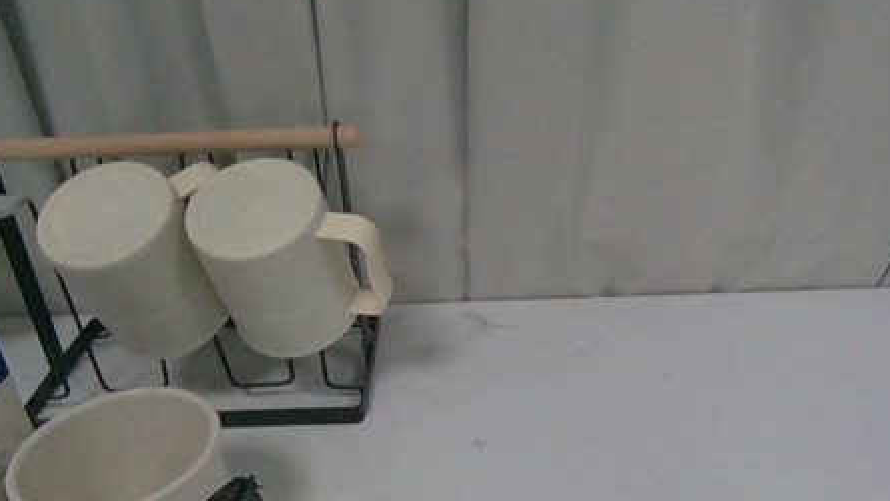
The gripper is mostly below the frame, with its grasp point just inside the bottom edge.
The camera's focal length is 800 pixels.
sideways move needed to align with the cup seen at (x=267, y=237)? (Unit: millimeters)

126 mm to the left

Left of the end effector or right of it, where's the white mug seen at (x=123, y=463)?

left

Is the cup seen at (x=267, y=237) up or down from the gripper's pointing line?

down

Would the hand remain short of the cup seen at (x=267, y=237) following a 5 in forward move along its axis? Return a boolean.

true

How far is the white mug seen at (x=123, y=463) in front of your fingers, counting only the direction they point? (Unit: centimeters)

24.0 cm

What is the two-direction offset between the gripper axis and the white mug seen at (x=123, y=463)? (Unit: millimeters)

199 mm to the left, then 211 mm down

